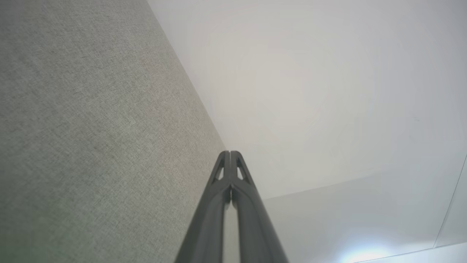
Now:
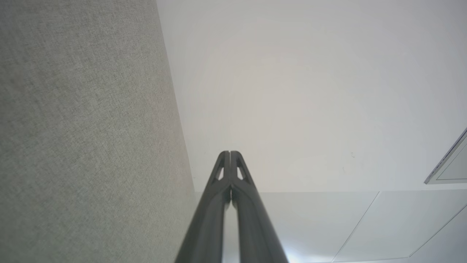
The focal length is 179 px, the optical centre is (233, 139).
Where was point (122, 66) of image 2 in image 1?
[160, 109]
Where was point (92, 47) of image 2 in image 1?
[135, 104]
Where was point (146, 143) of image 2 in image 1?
[196, 165]
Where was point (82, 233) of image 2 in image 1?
[167, 248]
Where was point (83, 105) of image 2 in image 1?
[141, 149]
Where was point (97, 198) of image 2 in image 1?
[171, 218]
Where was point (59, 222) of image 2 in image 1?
[149, 241]
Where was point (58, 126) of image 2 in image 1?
[130, 170]
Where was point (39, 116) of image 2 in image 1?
[116, 166]
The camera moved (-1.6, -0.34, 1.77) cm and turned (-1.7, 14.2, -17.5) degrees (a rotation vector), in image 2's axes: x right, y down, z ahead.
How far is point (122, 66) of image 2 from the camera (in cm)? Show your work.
Match in image 1: (160, 109)
Lens distortion: small
Corrected for the turn = (160, 109) rotated by (1.7, -14.2, 17.5) degrees = (117, 68)
Parallax in x = 117 - 122 = -5 px, too small to triangulate
Depth: about 20.8 cm
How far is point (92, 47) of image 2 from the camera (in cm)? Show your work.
Match in image 1: (135, 104)
Lens distortion: too large to triangulate
Depth: about 16.2 cm
